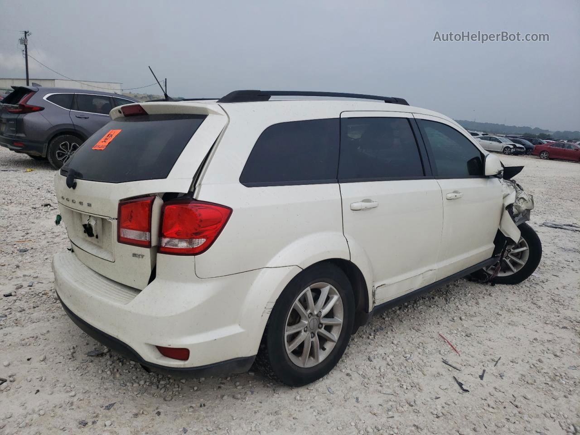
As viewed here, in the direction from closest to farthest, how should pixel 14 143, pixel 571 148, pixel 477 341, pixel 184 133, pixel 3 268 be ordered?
pixel 184 133 → pixel 477 341 → pixel 3 268 → pixel 14 143 → pixel 571 148

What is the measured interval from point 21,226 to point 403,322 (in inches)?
189

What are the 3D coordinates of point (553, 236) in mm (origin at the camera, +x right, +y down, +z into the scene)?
(3993, 292, 6281)

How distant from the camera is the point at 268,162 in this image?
2248mm

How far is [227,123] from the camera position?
2131 millimetres

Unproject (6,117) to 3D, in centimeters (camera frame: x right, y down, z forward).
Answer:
(-586, -208, 855)

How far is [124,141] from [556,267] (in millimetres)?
4943

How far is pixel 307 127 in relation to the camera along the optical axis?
248 cm

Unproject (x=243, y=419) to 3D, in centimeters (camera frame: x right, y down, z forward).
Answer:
(-25, 109, 223)

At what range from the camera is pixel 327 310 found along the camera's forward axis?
247cm

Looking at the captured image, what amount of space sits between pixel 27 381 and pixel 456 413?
248 centimetres

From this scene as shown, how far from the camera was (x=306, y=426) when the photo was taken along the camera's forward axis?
2199 mm

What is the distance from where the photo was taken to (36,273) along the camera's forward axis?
393 centimetres

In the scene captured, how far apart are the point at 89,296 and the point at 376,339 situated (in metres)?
2.02

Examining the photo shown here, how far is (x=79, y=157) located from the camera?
8.47 ft

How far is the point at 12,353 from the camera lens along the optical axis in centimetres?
267

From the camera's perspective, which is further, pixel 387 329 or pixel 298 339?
pixel 387 329

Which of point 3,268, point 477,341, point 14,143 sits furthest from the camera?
point 14,143

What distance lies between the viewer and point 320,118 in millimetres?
2566

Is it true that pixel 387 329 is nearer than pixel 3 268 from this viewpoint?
Yes

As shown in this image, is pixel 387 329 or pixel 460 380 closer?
pixel 460 380

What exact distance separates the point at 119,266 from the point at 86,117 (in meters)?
8.18

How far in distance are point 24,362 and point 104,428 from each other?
0.89 m
